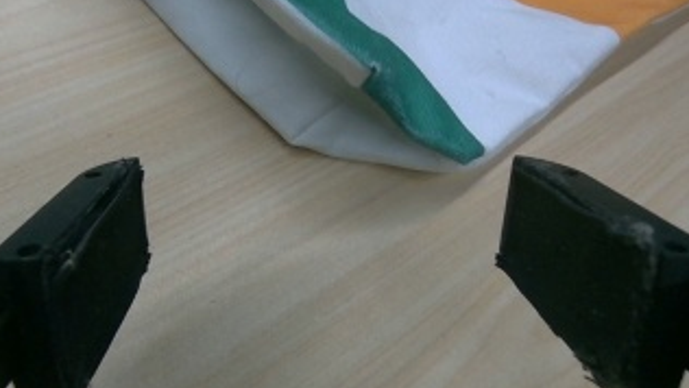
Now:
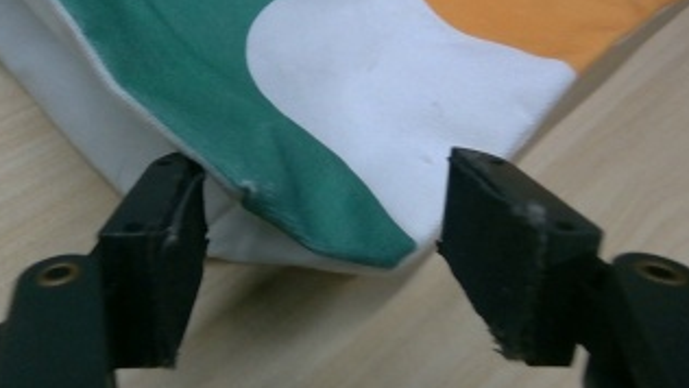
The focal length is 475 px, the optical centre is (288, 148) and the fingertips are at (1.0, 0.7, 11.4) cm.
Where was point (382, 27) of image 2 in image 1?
out of view
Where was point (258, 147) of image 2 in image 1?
[375, 46]
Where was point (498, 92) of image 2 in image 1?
[553, 47]
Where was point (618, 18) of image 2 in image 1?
[658, 0]
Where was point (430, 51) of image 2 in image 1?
[493, 13]
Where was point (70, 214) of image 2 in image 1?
[193, 108]
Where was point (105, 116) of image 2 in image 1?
[229, 30]
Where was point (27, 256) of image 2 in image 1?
[160, 134]
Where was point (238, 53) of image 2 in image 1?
out of view
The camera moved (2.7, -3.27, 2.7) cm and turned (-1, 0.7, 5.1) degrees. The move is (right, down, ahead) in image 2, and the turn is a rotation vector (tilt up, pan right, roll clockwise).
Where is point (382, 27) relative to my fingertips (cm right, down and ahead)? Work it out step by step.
In image 1: out of view, so can't triangulate
Depth ~ 18.0 cm
Right of the camera = (x - centre x) * depth / focal length = (382 - 288) * 18.0 / 475 = 3.6 cm
Down from the camera = (y - centre y) * depth / focal length = (27 - 148) * 18.0 / 475 = -4.6 cm
Offset = (right, down, depth) - fingertips = (3.6, -4.6, 18.0) - (1.0, 0.7, 11.4) = (2.6, -5.3, 6.6) cm
Between the fingers? no
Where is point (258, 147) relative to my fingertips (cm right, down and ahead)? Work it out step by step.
In image 1: (375, 46)
Lens distortion: small
Without the rotation = (375, 46) rotated by (1, -0.7, -5.1) degrees = (360, 30)
Disparity in y = 30 - 147 = -117 px
Pixels from centre = 30 - 148 = -118 px
Depth = (focal length * move down - pixels from centre * move ahead) / disparity = (475 * (-3.27) - (-118) * 2.7) / (-117) = (-1553.25 - (-318.6)) / (-117) = -1234.65 / (-117) = 10.6 cm
Right of the camera = (x - centre x) * depth / focal length = (258 - 288) * 10.6 / 475 = -0.7 cm
Down from the camera = (y - centre y) * depth / focal length = (147 - 148) * 10.6 / 475 = 0.0 cm
Offset = (right, down, depth) - fingertips = (-0.7, 0.0, 10.6) - (1.0, 0.7, 11.4) = (-1.7, -0.7, -0.8) cm
Between the fingers? yes
